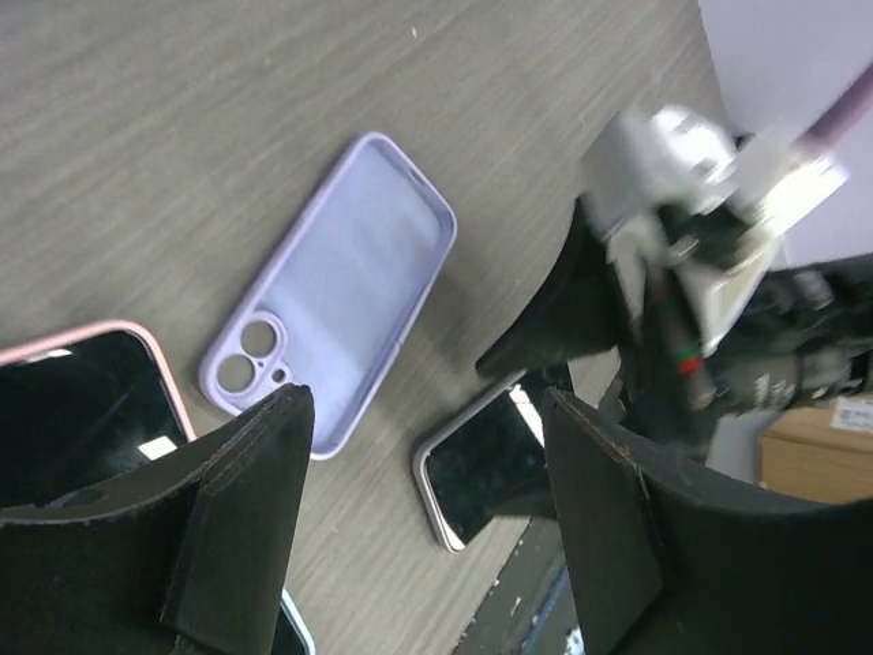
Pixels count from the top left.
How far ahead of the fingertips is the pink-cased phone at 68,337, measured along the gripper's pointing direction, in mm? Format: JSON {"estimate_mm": 32}
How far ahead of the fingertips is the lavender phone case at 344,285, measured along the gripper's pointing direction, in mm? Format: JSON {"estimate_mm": 104}
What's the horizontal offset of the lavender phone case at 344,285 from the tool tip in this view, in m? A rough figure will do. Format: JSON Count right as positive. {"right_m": -0.04}
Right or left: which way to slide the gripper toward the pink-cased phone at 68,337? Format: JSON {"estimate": "left"}
